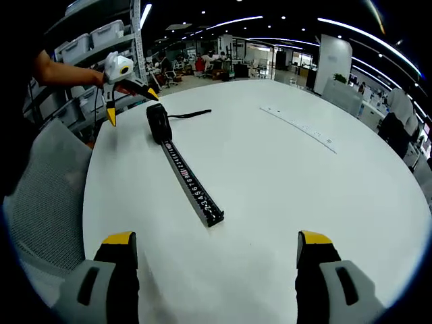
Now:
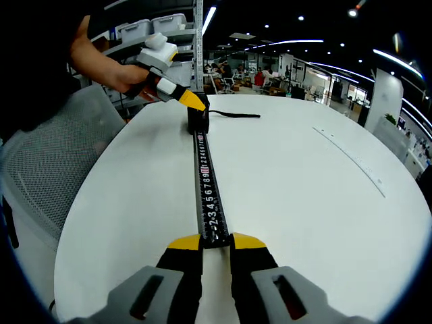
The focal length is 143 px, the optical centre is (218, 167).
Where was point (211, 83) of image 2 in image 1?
[153, 80]
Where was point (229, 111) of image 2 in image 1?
[183, 112]
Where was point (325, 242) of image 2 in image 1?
[290, 199]
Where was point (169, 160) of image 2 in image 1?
[150, 172]
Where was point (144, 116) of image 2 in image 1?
[106, 136]
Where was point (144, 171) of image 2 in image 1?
[134, 189]
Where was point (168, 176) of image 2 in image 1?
[157, 186]
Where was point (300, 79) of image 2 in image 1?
[241, 56]
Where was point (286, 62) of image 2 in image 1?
[225, 42]
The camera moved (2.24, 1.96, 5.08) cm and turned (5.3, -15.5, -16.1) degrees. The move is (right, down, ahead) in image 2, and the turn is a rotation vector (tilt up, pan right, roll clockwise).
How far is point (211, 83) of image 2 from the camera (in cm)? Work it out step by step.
Match in image 1: (153, 80)
Lens distortion: too large to triangulate
Depth ≈ 370.8 cm
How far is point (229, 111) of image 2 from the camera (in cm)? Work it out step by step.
Match in image 1: (183, 112)
Lens distortion: too large to triangulate
Depth ≈ 42.6 cm
